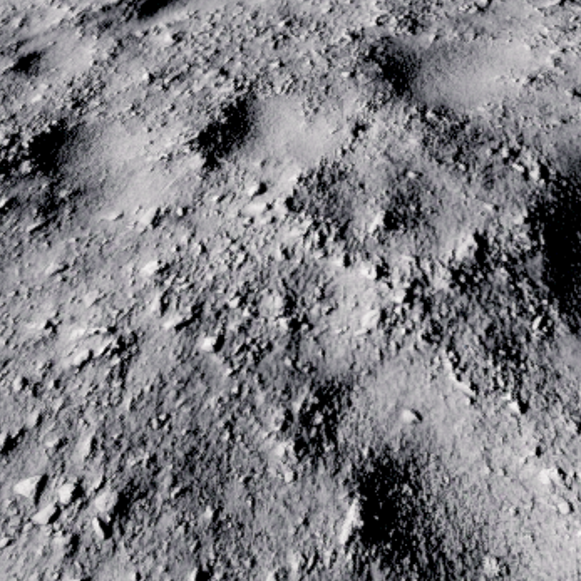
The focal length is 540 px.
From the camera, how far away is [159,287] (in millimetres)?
2362

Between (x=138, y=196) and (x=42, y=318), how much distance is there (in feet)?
2.72

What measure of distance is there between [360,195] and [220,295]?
33.5 inches

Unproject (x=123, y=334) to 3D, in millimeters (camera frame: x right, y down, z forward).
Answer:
(-662, 172, 2203)

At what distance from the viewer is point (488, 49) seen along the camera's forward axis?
3.33m

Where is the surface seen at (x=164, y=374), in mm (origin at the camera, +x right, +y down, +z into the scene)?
(-461, 311, 2044)

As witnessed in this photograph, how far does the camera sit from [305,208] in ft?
8.43

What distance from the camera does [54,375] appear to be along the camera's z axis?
210cm

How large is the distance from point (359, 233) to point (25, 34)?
370 centimetres

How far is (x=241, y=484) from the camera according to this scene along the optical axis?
1.71 m

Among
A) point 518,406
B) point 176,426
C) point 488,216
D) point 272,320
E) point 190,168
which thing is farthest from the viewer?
point 190,168

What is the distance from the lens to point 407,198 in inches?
98.7

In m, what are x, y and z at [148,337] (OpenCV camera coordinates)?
(-0.56, 0.18, 2.18)

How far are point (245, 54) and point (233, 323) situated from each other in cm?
237

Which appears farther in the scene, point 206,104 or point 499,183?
point 206,104

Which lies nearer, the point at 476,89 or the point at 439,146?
the point at 439,146

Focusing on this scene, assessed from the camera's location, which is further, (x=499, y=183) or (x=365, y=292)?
(x=499, y=183)

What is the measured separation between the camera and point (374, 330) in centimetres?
204

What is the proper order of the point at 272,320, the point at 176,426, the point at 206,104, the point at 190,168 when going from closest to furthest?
the point at 176,426 → the point at 272,320 → the point at 190,168 → the point at 206,104

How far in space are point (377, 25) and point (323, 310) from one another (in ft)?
8.51

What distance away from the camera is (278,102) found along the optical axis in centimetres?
325

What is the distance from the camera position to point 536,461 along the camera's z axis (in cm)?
161

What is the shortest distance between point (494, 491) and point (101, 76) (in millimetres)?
3611
